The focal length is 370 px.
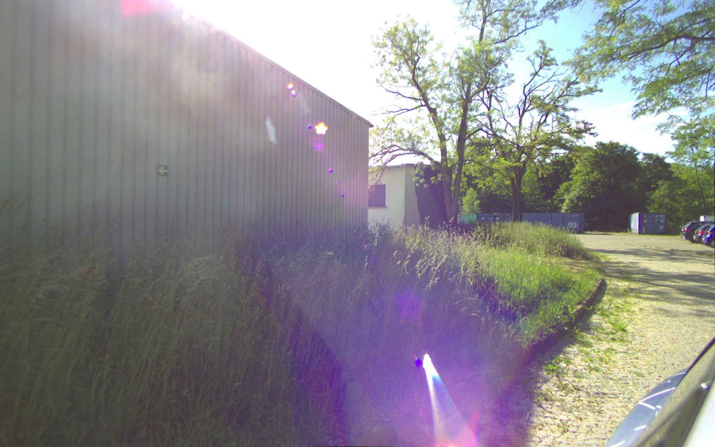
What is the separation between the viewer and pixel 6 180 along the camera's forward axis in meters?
4.60

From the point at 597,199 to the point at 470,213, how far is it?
864 inches

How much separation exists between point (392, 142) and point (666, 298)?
12.7 meters

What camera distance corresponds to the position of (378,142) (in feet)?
59.8

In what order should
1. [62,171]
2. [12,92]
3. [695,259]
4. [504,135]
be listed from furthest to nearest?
[504,135] > [695,259] > [62,171] > [12,92]

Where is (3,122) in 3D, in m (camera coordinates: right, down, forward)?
(-4.29, -1.14, 4.55)

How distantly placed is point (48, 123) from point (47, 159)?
463 mm

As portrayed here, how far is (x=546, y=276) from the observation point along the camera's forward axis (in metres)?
6.71

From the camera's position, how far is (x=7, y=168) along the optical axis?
4.60 m

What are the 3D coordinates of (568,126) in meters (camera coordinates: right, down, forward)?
(12.73, -5.29, 21.86)

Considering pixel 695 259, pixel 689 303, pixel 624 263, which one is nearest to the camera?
pixel 689 303

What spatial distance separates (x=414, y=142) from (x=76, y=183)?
48.5 feet

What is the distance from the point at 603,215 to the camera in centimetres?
6410

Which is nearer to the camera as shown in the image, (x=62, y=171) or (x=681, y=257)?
(x=62, y=171)

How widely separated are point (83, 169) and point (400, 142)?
1487 cm

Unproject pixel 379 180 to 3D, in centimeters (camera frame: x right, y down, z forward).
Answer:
(166, -233, 2290)

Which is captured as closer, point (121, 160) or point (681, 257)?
point (121, 160)

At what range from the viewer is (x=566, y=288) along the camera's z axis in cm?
757

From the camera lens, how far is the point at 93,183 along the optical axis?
541 cm

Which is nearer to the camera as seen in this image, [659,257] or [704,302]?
[704,302]

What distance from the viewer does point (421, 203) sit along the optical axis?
23.9m

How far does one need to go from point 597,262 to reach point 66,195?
640 inches

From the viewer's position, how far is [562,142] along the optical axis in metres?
24.9
